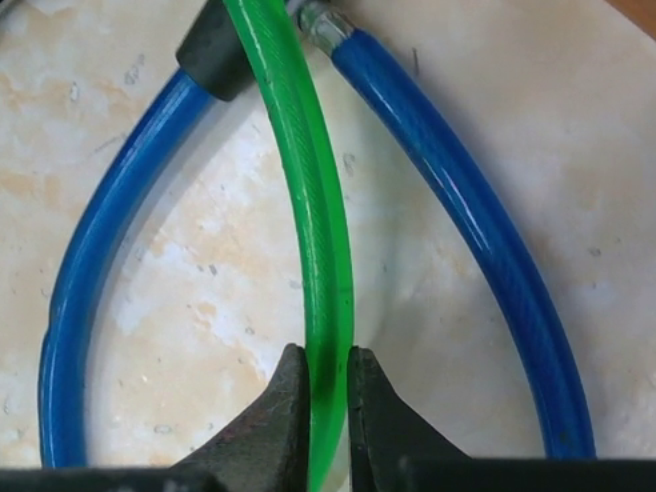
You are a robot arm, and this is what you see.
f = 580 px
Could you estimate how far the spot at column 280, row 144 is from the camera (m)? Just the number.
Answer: 0.139
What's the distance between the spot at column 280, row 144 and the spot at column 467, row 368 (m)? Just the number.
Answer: 0.076
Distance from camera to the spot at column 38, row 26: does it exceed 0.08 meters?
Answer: Yep.
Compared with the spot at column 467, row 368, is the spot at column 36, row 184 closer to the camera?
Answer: Nope.
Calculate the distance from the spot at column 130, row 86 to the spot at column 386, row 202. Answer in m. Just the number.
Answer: 0.093
